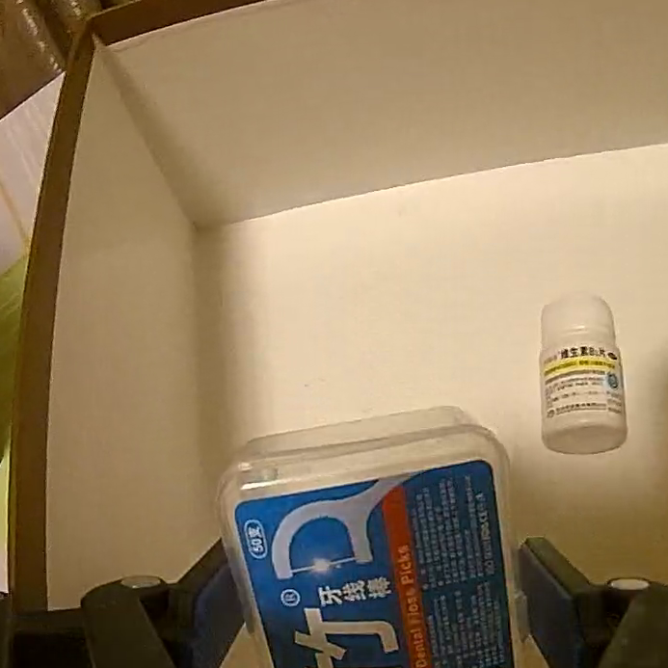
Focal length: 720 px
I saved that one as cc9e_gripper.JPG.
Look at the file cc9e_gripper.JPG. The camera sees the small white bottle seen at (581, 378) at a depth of 22 centimetres.
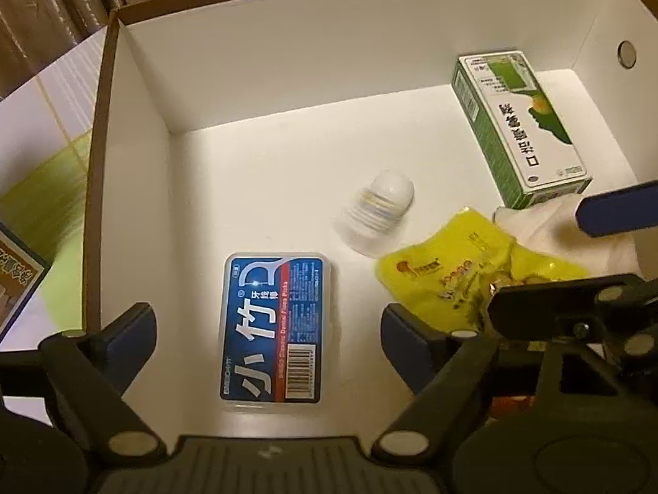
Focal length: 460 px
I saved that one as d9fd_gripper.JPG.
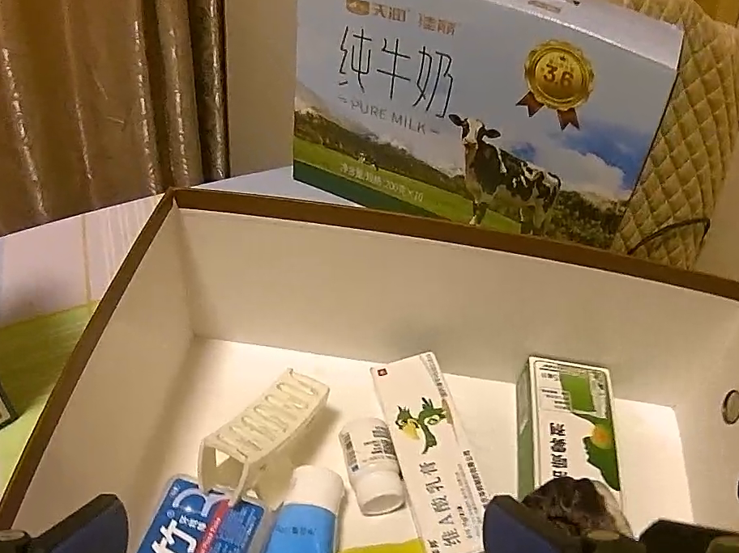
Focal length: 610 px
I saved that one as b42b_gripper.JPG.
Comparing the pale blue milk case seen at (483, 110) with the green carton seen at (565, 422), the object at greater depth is the pale blue milk case.
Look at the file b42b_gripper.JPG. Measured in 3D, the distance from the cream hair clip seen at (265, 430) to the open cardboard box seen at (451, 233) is 14 centimetres.
